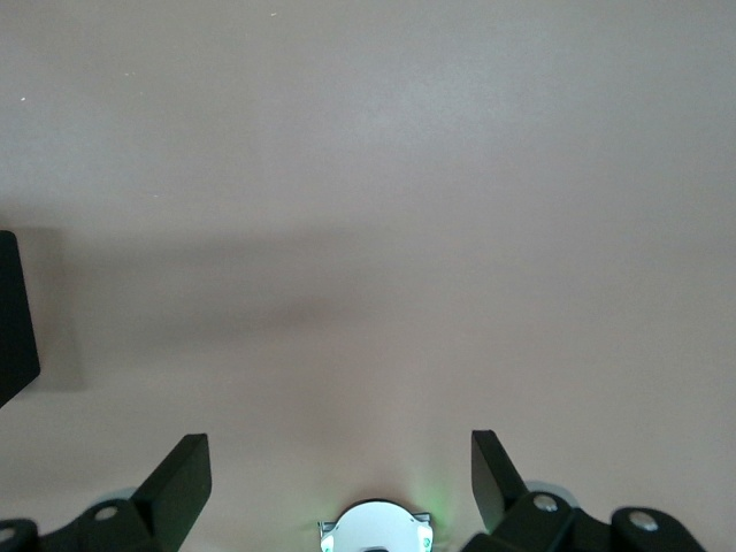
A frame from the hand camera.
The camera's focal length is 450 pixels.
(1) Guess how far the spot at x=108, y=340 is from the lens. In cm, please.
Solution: 66.1
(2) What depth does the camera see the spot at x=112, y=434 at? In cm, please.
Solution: 70.1
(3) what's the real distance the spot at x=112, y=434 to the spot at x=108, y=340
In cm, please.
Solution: 16.0
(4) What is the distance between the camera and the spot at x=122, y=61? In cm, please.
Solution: 56.6
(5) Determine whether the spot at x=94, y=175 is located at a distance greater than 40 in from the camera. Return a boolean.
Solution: false
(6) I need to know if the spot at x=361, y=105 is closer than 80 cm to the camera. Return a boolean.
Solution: true
